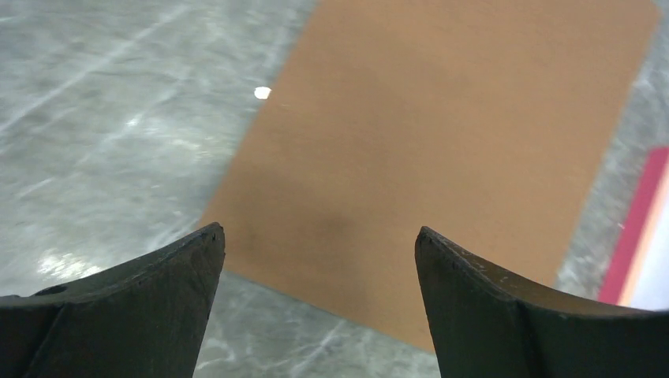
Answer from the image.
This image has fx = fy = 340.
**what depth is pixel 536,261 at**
Pixel 536,261 sits about 0.309 meters away.

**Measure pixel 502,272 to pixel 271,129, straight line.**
That's roughly 0.178 meters.

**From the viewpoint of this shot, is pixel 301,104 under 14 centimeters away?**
No.

